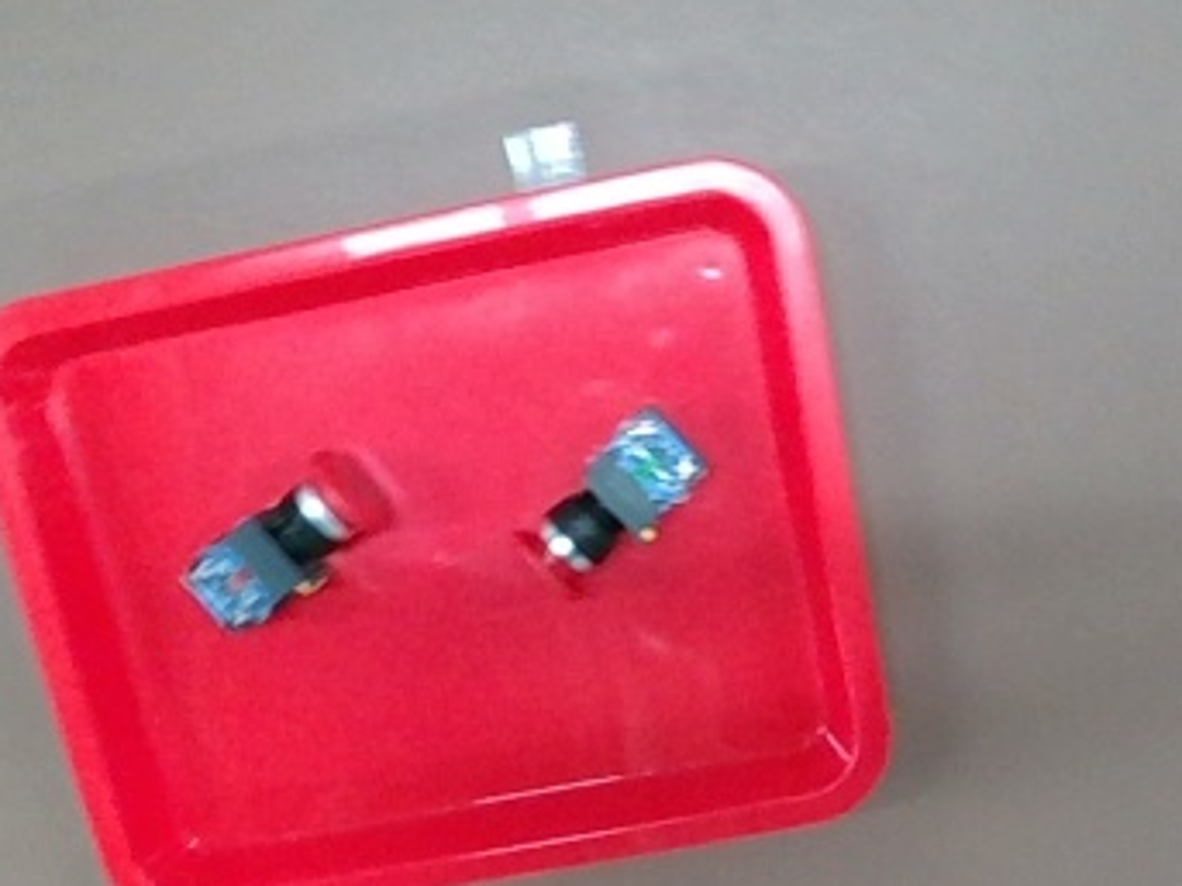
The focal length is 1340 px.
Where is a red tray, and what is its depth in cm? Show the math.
Position in the image: (480, 722)
Edges: (27, 629), (850, 474)
Size in pixels = √((850 − 27)² + (629 − 474)²) = 837 px
Physical size ≈ 33.5 cm
Distance from the camera = focal length × physical size ÷ size in pixels = 1340 × 33.5 ÷ 837 = 53.6 cm
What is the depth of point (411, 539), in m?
0.555
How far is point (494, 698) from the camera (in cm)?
57.0
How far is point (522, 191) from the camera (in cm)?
52.4
